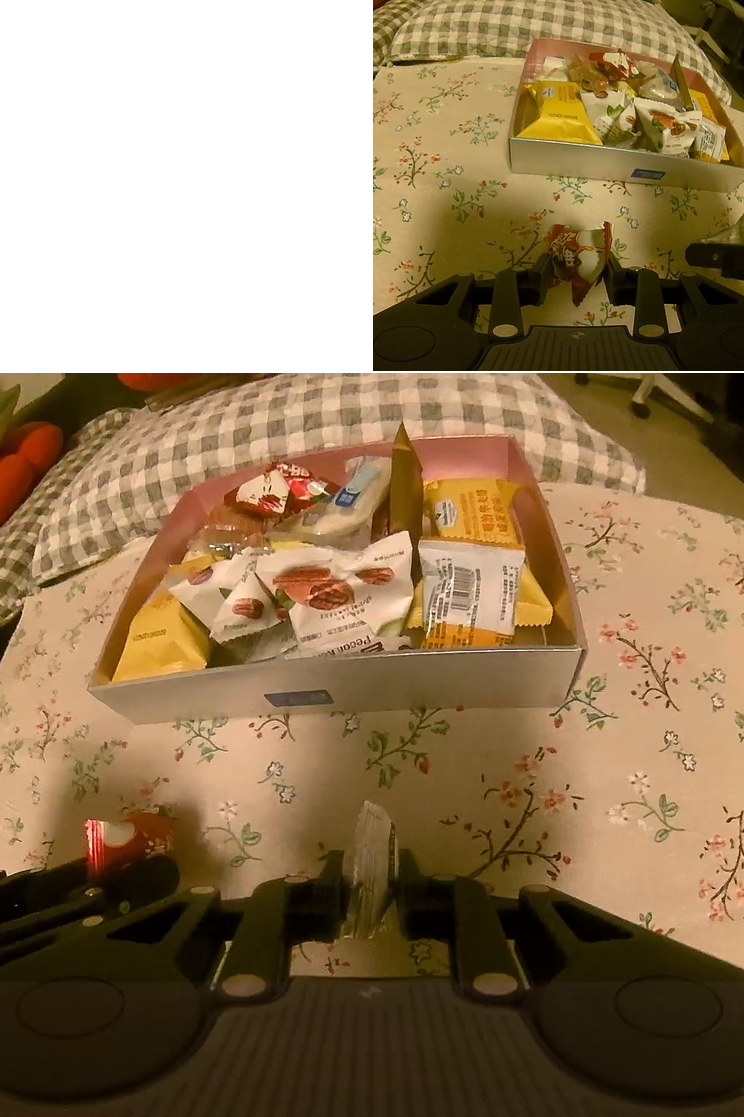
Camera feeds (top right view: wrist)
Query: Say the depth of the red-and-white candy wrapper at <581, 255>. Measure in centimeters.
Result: 12.6 cm
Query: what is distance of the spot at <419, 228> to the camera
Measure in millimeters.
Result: 183 mm
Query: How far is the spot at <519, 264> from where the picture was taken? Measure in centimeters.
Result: 18.2 cm
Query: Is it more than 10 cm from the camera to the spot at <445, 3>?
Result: yes
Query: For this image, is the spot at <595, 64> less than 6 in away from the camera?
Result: no
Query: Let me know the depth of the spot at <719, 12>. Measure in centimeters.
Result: 120.0 cm
